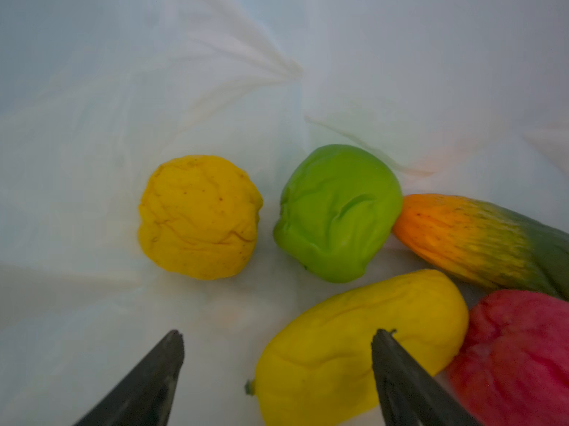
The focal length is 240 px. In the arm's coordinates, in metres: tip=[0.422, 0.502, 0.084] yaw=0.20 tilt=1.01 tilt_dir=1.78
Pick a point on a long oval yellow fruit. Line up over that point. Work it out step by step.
Long oval yellow fruit: pixel (335, 361)
Going straight down, the gripper lands at: (273, 345)
Gap right in the picture: about 0.028 m
Gap up in the picture: about -0.006 m
Picture right, in the arm's axes = (cos(yaw), sin(yaw)) = (cos(0.20), sin(0.20)) = (0.980, 0.199)
Picture up, in the arm's axes = (-sin(yaw), cos(yaw)) = (-0.199, 0.980)
Move = gap right * picture right + gap up * picture up = 0.028 * (0.980, 0.199) + (-0.006) * (-0.199, 0.980) = (0.029, 0.000) m
Target = tip + move = (0.422, 0.502) + (0.029, 0.000) = (0.451, 0.502) m
Distance to move = sqrt(0.029^2 + 0.000^2) = 0.029 m
Lined up before the move (within 0.02 m)? 0.029 >= 0.02, so no
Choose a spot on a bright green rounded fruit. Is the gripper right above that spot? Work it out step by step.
Bright green rounded fruit: pixel (337, 213)
Going straight down, the gripper lands at: (273, 345)
Gap right in the picture: about 0.033 m
Gap up in the picture: about 0.054 m
Picture right, in the arm's axes = (cos(yaw), sin(yaw)) = (cos(0.20), sin(0.20)) = (0.980, 0.199)
Picture up, in the arm's axes = (-sin(yaw), cos(yaw)) = (-0.199, 0.980)
Move = gap right * picture right + gap up * picture up = 0.033 * (0.980, 0.199) + 0.054 * (-0.199, 0.980) = (0.022, 0.059) m
Target = tip + move = (0.422, 0.502) + (0.022, 0.059) = (0.444, 0.561) m
Distance to move = sqrt(0.022^2 + 0.059^2) = 0.063 m
Lined up (within 0.02 m)? 0.063 >= 0.02, so no
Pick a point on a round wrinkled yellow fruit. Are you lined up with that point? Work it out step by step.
Round wrinkled yellow fruit: pixel (199, 217)
Going straight down, the gripper lands at: (273, 345)
Gap right in the picture: about -0.037 m
Gap up in the picture: about 0.053 m
Picture right, in the arm's axes = (cos(yaw), sin(yaw)) = (cos(0.20), sin(0.20)) = (0.980, 0.199)
Picture up, in the arm's axes = (-sin(yaw), cos(yaw)) = (-0.199, 0.980)
Move = gap right * picture right + gap up * picture up = -0.037 * (0.980, 0.199) + 0.053 * (-0.199, 0.980) = (-0.047, 0.045) m
Target = tip + move = (0.422, 0.502) + (-0.047, 0.045) = (0.375, 0.547) m
Distance to move = sqrt((-0.047)^2 + 0.045^2) = 0.065 m
Lined up (within 0.02 m)? 0.065 >= 0.02, so no
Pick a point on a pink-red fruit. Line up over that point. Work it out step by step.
Pink-red fruit: pixel (530, 357)
Going straight down, the gripper lands at: (273, 345)
Gap right in the picture: about 0.105 m
Gap up in the picture: about -0.006 m
Picture right, in the arm's axes = (cos(yaw), sin(yaw)) = (cos(0.20), sin(0.20)) = (0.980, 0.199)
Picture up, in the arm's axes = (-sin(yaw), cos(yaw)) = (-0.199, 0.980)
Move = gap right * picture right + gap up * picture up = 0.105 * (0.980, 0.199) + (-0.006) * (-0.199, 0.980) = (0.104, 0.015) m
Target = tip + move = (0.422, 0.502) + (0.104, 0.015) = (0.526, 0.517) m
Distance to move = sqrt(0.104^2 + 0.015^2) = 0.105 m
Lined up before the move (within 0.02 m)? 0.105 >= 0.02, so no
